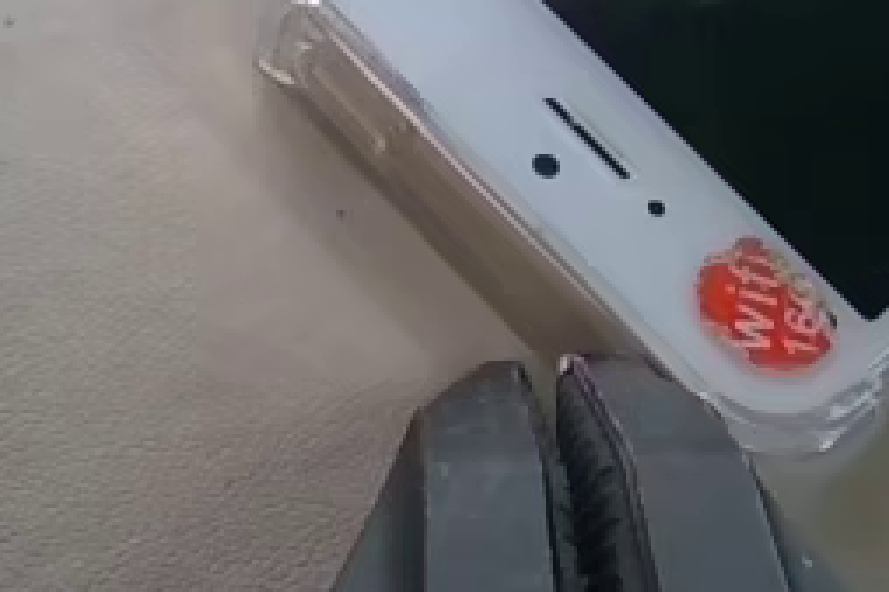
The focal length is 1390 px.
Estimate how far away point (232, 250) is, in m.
0.108
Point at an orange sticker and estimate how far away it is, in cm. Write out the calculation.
Location: (761, 303)
Edges: (710, 259), (814, 363)
Size in pixels = √((814 − 710)² + (363 − 259)²) = 147 px
Actual size ≈ 1.1 cm
Depth = focal length × actual size / size in pixels = 1390 × 1.1 / 147 = 10.4 cm
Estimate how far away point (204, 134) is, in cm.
11.3
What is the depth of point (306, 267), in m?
0.109
